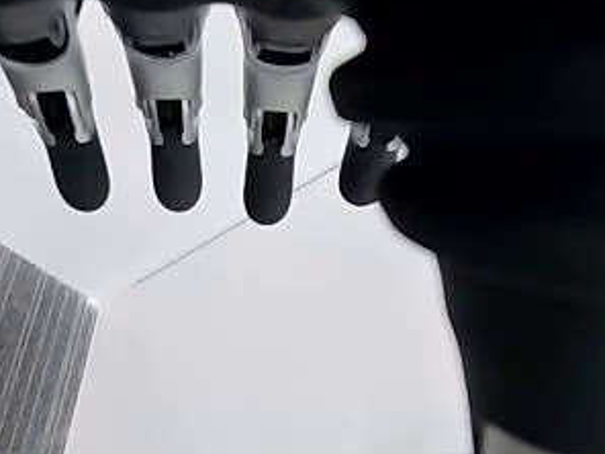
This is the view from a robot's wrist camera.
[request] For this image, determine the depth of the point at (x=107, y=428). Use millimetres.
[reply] Approximately 716 mm.
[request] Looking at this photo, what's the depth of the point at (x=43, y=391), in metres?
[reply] 0.755 m.
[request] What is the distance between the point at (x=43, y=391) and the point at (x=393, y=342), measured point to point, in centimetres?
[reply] roughly 48.5 cm
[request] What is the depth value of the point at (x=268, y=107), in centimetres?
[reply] Roughly 15.4 cm from the viewpoint.
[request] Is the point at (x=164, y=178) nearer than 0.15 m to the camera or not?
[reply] no
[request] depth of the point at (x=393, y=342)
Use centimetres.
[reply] It's 51.2 cm away.
